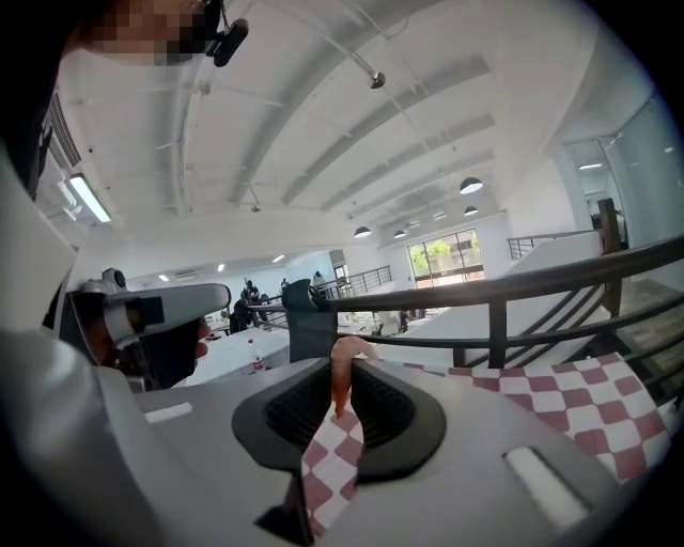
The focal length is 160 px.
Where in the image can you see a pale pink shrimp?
(340, 372)

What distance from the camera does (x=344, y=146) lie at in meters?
2.69

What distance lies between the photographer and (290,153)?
8.519ft

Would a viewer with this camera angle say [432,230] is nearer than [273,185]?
No

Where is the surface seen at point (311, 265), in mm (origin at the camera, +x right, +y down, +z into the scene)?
(-1142, -430, 5774)

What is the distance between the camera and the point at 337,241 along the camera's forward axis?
18.361ft

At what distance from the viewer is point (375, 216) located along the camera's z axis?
6017mm

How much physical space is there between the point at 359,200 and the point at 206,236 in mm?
4555

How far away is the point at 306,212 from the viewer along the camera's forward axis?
16.195 ft

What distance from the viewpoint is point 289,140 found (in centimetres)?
226.0

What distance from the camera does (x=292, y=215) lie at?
182.35 inches

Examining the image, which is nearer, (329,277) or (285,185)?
(285,185)

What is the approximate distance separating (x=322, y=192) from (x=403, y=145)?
251.2cm

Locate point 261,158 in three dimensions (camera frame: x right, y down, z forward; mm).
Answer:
(-1399, -2037, 2227)

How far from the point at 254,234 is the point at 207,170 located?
2.00 metres

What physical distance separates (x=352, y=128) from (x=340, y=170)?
1.21 m

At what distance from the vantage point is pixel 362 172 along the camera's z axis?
12.618ft

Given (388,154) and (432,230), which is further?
(432,230)
